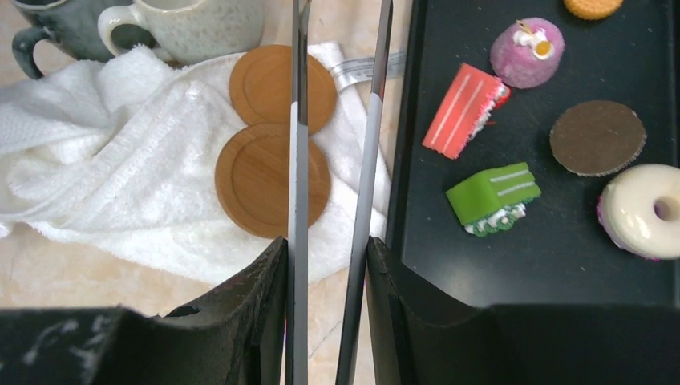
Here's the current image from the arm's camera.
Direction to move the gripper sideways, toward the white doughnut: right.
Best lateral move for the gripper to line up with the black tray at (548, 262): right.
